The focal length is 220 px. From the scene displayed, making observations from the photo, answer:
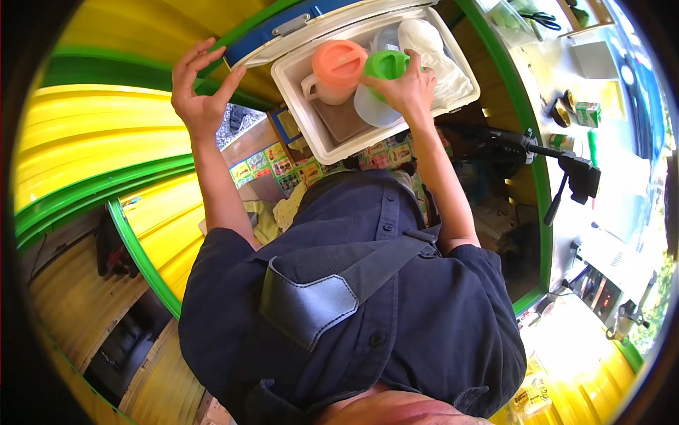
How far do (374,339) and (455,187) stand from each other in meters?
0.281

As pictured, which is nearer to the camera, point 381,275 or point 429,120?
point 381,275

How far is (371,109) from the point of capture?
18.17 inches

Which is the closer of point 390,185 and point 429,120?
point 429,120

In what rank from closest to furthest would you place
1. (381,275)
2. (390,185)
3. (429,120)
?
(381,275) < (429,120) < (390,185)

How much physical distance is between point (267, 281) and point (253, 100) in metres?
0.910

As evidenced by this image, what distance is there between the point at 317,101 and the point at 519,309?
3.718ft

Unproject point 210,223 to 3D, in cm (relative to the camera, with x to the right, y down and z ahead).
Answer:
(-25.4, 3.3, 34.1)

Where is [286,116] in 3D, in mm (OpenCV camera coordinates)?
(-179, -254, 573)

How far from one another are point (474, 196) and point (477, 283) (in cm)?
129.0

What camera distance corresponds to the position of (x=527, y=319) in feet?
2.023

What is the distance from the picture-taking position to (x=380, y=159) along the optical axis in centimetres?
131.1

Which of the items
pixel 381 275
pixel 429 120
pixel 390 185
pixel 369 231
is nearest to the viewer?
pixel 381 275

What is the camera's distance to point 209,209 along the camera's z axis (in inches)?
12.82

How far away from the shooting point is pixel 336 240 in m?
0.247

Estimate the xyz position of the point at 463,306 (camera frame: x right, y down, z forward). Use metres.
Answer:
(0.116, 0.102, 0.182)

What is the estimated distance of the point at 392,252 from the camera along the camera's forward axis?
243 mm

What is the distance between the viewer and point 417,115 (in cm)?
32.0

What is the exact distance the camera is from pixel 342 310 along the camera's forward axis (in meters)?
0.172

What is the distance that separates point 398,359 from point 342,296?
0.074 m

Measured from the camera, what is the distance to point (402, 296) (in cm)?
18.8

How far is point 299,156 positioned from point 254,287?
0.741m

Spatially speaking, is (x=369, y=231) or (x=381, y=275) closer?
(x=381, y=275)
